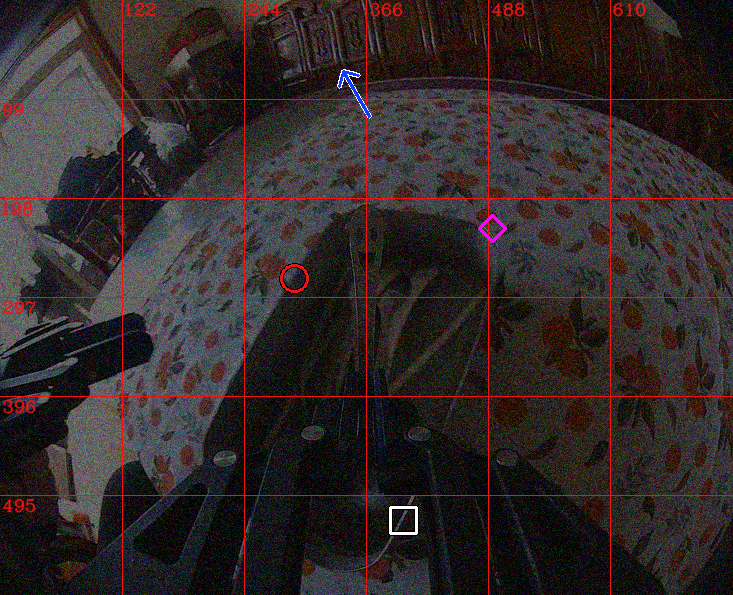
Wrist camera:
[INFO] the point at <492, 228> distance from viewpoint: 223 mm
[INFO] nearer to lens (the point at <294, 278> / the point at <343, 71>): The point at <294, 278>
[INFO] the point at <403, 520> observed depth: 93 mm
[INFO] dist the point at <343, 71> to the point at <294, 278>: 1456 mm
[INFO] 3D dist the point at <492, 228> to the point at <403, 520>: 227 mm
